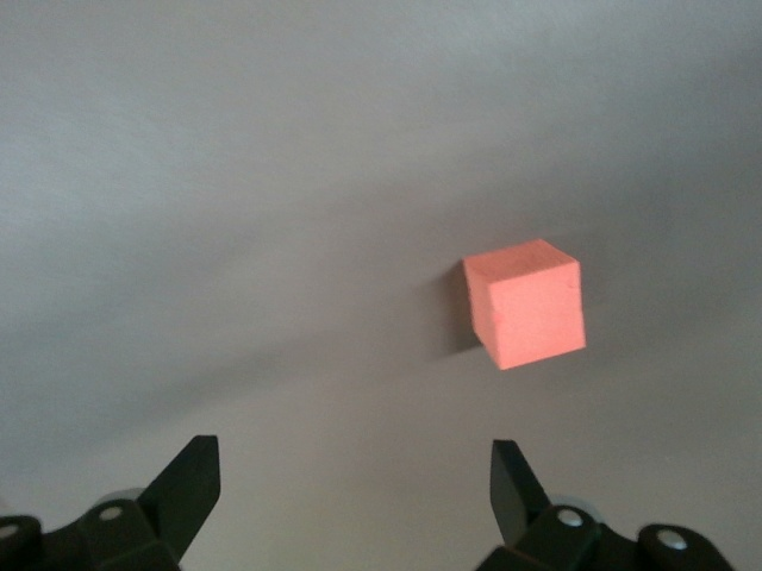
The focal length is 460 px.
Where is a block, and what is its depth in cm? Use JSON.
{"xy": [525, 286], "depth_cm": 28.4}
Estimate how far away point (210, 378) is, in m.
0.35
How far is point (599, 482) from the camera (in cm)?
42.6
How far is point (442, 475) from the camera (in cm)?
40.3
